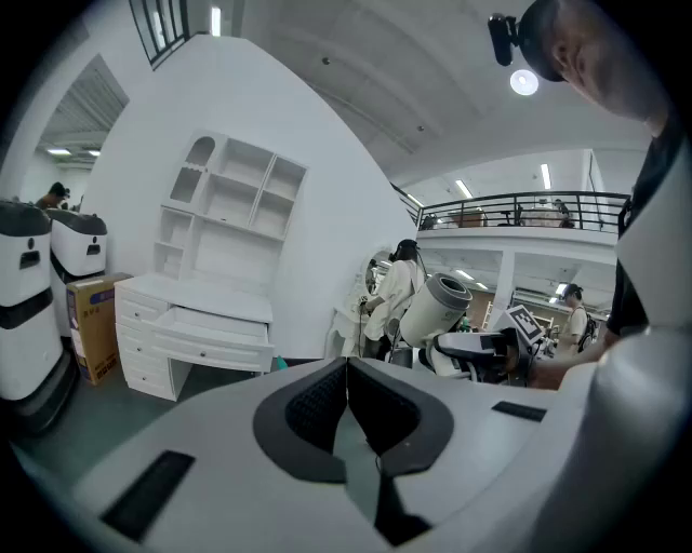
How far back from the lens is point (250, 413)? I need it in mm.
I'd estimate 45 mm.
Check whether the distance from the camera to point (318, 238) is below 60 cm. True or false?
false
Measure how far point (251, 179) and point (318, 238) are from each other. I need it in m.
Roughly 0.822 m in a straight line.
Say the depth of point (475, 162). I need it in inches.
That's 132.7 in.
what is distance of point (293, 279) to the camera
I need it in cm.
150.4 cm from the camera.
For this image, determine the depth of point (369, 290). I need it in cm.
Depth: 191.4 cm.
